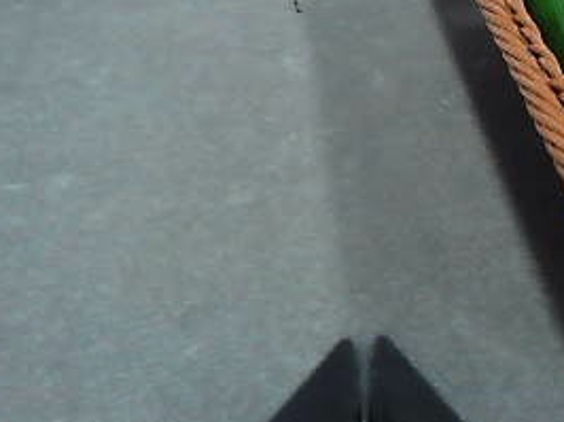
[request] Estimate the distance from the camera to the spot at <450, 71>. I need it in centimeters. Format: JSON
[reply] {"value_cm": 41.0}
[request] Report the depth value at the spot at <49, 293>. I need it in centimeters. Format: JSON
[reply] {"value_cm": 32.4}
[request] Determine whether the spot at <9, 340> is positioned at a distance of less than 20 cm from the camera. Format: JSON
[reply] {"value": false}
[request] How far is the spot at <484, 393> from where the picture was taken (centimeters)? Format: JSON
[reply] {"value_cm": 27.0}
